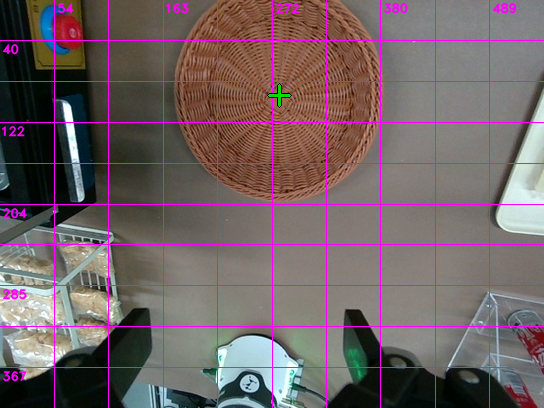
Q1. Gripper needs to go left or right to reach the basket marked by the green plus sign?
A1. right

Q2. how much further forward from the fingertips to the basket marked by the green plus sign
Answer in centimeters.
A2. 35.9

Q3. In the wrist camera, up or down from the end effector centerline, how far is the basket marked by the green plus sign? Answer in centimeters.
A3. 16.3 up

